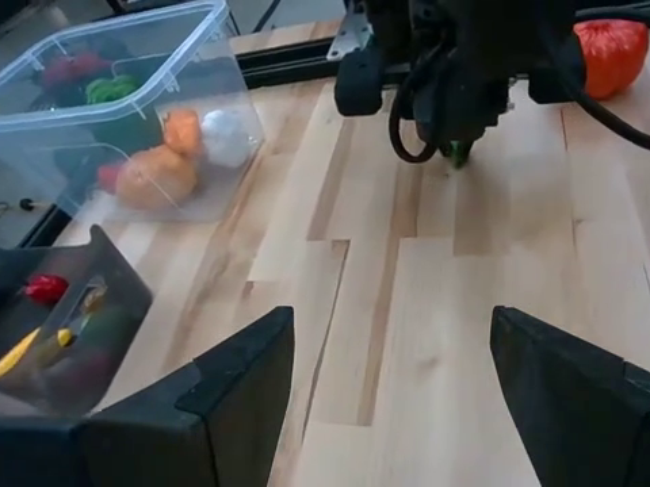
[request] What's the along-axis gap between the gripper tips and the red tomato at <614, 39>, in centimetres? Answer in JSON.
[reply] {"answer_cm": 31.8}
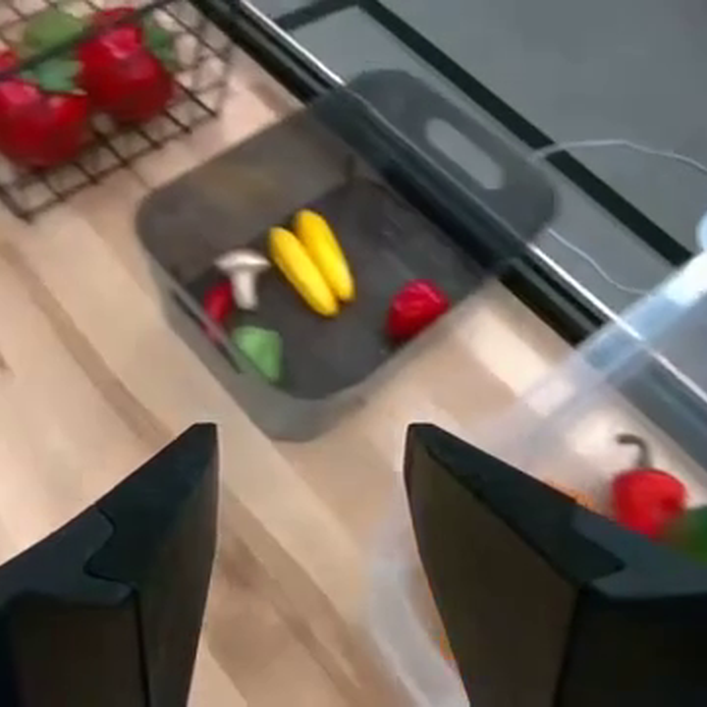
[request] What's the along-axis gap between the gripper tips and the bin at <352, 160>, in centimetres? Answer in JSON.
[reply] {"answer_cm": 34.4}
